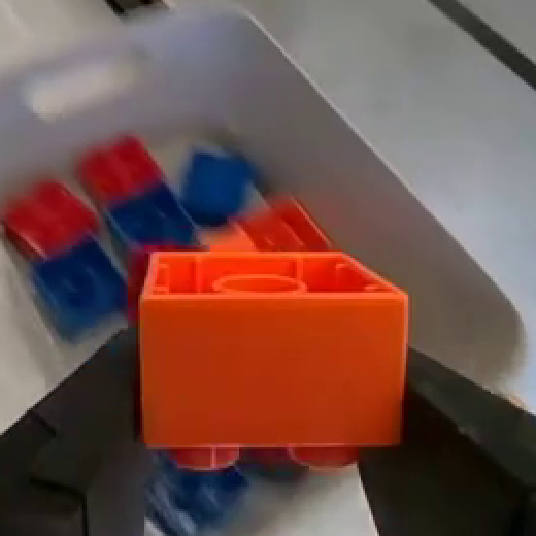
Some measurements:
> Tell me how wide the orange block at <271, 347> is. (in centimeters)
3.3 centimeters
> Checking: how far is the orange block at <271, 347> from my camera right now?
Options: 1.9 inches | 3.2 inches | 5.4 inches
3.2 inches
